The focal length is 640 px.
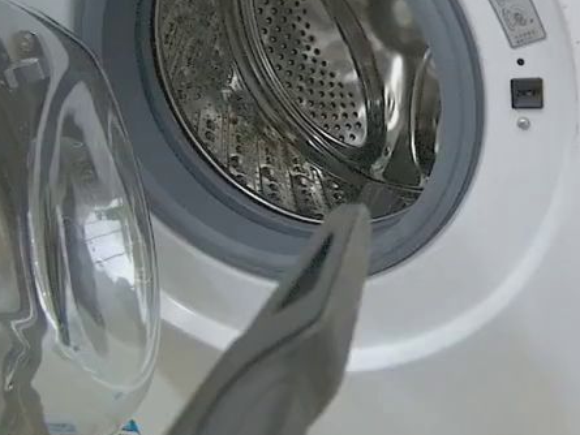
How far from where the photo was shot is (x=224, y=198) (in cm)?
64.9

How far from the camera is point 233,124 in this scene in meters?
0.879

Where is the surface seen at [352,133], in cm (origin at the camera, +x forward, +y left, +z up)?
(91.9, -8.7, 11.9)

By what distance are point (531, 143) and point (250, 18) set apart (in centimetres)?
57.3

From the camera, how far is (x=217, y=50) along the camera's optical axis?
0.876m

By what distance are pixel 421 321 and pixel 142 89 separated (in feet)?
1.039

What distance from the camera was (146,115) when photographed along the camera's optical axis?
0.621 meters

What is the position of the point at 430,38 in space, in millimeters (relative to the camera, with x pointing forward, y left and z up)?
(424, -93, 122)

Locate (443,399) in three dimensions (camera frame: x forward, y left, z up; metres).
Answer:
(0.549, -0.130, -0.158)

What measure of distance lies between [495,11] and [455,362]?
28.8 centimetres

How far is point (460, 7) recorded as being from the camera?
1.355 feet

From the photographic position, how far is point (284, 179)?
35.09 inches

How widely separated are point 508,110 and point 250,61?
1.818ft

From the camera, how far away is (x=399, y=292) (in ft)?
1.765

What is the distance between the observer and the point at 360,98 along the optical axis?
0.888 meters

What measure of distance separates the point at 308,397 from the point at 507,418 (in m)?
0.500

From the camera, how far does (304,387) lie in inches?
3.39
